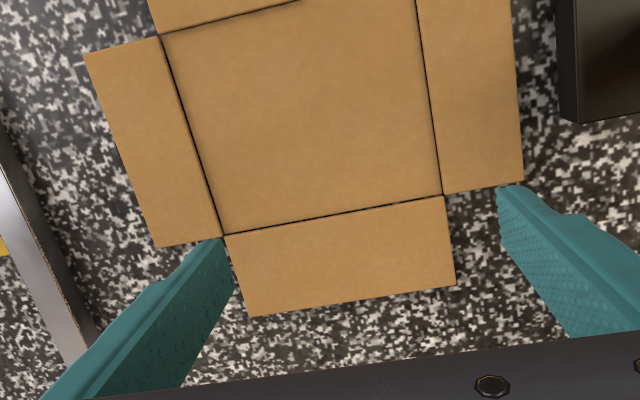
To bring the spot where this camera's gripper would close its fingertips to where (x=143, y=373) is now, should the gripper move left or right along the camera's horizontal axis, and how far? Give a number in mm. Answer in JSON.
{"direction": "left", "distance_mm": 62}

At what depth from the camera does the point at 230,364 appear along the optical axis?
16.89 inches

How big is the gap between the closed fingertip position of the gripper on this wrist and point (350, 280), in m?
0.200

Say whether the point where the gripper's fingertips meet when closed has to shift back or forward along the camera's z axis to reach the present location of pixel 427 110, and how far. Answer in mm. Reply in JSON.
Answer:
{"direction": "forward", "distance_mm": 145}

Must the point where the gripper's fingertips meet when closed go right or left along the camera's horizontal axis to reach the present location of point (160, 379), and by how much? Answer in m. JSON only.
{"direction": "left", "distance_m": 0.060}

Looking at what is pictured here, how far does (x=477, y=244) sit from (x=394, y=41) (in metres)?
0.175

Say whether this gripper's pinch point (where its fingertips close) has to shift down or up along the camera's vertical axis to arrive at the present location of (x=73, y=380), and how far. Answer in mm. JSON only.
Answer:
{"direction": "down", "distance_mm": 26}

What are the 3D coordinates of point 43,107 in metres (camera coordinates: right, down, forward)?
(-0.216, -0.072, 0.354)

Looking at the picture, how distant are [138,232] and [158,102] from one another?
117mm

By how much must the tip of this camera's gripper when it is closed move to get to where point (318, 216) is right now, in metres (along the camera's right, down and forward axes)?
(-0.017, -0.004, 0.180)

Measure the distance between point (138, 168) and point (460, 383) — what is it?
33.7 centimetres

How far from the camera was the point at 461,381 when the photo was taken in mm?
65

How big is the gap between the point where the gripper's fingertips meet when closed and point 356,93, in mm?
173

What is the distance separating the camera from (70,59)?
13.36 inches

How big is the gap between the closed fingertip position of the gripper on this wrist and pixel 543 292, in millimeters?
72

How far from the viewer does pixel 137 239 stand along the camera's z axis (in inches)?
15.31

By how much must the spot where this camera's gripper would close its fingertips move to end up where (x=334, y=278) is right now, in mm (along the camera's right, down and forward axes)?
(-3, 49, 194)

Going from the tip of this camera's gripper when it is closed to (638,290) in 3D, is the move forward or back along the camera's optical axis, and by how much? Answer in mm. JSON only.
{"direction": "back", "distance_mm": 92}

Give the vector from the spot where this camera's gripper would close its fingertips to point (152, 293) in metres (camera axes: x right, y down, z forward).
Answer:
(-0.070, 0.014, -0.037)

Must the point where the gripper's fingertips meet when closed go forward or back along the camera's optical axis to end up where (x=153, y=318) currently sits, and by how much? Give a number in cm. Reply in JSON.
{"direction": "back", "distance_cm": 5.3}
